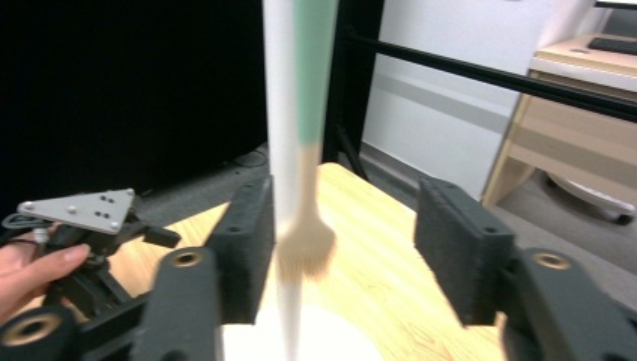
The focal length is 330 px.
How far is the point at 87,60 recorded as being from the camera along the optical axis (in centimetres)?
103.3

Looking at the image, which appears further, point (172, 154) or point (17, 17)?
point (172, 154)

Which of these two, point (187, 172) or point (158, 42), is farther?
point (187, 172)

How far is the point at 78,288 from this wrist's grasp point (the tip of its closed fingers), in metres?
0.301

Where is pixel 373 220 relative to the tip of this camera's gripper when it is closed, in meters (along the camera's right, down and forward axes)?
(0.087, 0.063, 0.451)

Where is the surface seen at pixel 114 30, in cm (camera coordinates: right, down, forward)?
(-65.2, -47.9, 104.1)

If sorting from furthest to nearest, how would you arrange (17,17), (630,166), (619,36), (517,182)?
1. (517,182)
2. (619,36)
3. (630,166)
4. (17,17)

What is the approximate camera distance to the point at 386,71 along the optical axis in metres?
1.618

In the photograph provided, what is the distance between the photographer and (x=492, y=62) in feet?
4.060

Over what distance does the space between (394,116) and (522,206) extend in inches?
29.68

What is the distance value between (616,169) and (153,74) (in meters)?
1.634

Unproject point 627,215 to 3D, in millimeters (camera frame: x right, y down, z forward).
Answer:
(1419, 164, 1489)

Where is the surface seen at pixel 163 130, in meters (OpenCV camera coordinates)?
(-0.620, -0.200, 1.303)

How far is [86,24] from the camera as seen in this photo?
3.243 feet

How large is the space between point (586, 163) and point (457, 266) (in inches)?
55.22

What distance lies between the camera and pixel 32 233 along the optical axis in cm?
30.8

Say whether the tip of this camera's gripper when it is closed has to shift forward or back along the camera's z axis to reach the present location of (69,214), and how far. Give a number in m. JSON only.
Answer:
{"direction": "forward", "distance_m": 0.161}

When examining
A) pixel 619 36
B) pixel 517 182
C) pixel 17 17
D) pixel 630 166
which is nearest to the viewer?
pixel 17 17

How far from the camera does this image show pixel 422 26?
55.02 inches

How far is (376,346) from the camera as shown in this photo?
0.377m

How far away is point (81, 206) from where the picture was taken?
11.15 inches

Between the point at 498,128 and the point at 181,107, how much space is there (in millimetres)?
1272

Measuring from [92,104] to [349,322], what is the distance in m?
1.148

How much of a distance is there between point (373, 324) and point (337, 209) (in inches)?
8.86

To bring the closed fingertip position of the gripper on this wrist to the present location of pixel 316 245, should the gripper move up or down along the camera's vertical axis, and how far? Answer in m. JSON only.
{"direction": "down", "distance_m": 0.027}

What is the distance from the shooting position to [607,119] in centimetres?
106.0

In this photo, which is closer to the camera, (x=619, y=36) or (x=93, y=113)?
(x=93, y=113)
